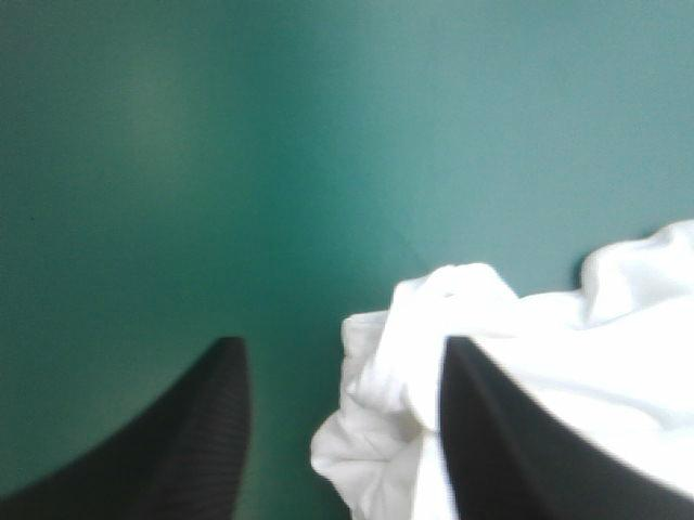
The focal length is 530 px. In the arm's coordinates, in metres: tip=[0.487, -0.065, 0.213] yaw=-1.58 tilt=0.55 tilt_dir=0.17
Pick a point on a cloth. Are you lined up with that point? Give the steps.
Cloth: pixel (601, 352)
Going straight down, the gripper lands at: (372, 355)
Error right in the image ≈ 0.088 m
Error up in the image ≈ -0.001 m
Image right, in the arm's axes = (cos(yaw), sin(yaw)) = (cos(-1.58), sin(-1.58)) = (-0.009, -1.000)
Image up, in the arm's axes = (-sin(yaw), cos(yaw)) = (1.000, -0.009)
Move = error right · image right + error up · image up = 0.088 · (-0.009, -1.000) + (-0.001) · (1.000, -0.009) = (-0.002, -0.088) m
Goal = tip + move = (0.487, -0.065) + (-0.002, -0.088) = (0.485, -0.153) m
Distance to move = √((-0.002)² + (-0.088)²) = 0.088 m
Lined up (within 0.02 m)? 0.088 ≥ 0.02, so no
